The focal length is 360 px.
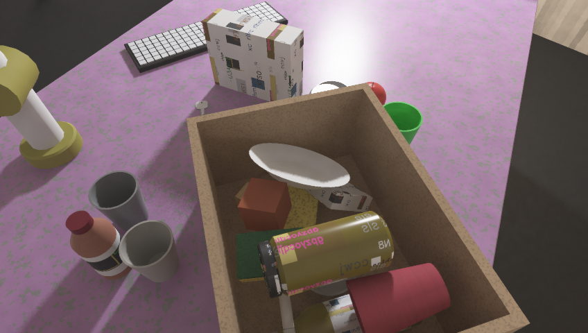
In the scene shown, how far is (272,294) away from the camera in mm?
393

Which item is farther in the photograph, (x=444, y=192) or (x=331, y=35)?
(x=331, y=35)

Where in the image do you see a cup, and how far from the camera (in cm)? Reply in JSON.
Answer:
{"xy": [115, 195], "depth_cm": 60.9}

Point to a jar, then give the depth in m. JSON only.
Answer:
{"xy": [325, 254], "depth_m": 0.395}

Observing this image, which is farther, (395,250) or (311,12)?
(311,12)

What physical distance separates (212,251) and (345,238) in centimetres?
15.3

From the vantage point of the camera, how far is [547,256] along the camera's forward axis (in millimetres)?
1359

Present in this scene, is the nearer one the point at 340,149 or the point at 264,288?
the point at 264,288

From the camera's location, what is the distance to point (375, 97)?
574mm

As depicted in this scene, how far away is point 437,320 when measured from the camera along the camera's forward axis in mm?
519

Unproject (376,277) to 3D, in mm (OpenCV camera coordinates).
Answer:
(98, 132, 425)

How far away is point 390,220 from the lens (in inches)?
23.75

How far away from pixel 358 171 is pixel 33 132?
0.608 metres

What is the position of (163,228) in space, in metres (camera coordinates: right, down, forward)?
(-0.198, 0.094, 0.539)

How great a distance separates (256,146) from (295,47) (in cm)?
25.9

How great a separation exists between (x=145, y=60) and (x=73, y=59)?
1.638 m

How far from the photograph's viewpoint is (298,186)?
504mm

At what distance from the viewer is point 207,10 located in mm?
1083

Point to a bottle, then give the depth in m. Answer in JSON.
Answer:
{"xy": [97, 244], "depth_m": 0.489}

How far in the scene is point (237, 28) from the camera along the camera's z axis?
0.719 m
